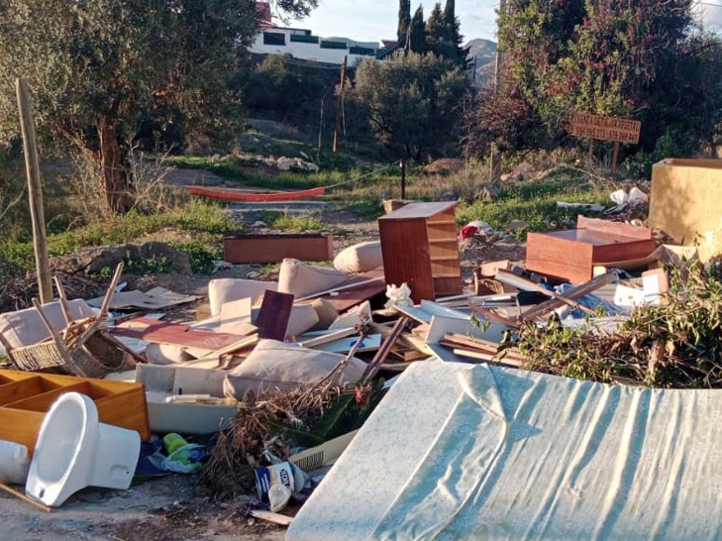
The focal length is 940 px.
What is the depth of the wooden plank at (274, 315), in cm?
727.7
